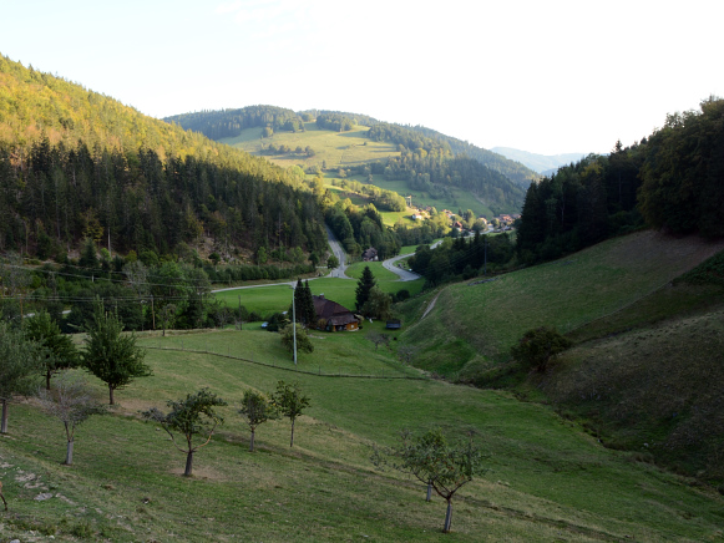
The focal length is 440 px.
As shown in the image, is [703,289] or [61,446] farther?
[703,289]

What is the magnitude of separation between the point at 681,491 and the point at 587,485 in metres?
5.22

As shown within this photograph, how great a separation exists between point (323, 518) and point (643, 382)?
107 feet

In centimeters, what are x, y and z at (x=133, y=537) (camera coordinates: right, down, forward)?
(-711, 830, 1382)

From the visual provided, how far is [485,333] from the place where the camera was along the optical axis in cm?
6210

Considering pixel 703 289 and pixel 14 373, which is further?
pixel 703 289

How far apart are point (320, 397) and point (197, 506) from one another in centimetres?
2793

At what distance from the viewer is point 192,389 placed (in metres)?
39.6

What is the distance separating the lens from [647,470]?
3006 centimetres

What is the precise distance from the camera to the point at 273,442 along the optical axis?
1198 inches

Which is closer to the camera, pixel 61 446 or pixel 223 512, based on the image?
pixel 223 512

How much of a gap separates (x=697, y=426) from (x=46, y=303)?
295 ft

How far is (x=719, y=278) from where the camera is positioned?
165ft

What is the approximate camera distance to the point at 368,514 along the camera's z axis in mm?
20244

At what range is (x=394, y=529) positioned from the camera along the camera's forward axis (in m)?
18.9

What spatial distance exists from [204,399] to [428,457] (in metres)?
11.4

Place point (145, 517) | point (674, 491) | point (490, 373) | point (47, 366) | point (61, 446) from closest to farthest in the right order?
point (145, 517)
point (61, 446)
point (674, 491)
point (47, 366)
point (490, 373)

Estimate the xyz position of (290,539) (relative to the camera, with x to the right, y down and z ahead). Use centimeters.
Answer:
(-260, 981, 1622)

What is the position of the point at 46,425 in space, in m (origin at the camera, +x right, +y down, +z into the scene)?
(-18.70, 9.14, 26.29)

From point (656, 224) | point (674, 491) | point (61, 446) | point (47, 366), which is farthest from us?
point (656, 224)

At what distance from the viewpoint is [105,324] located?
33475 mm

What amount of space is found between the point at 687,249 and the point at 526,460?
45.5 metres

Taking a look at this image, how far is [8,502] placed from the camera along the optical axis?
15.0 metres
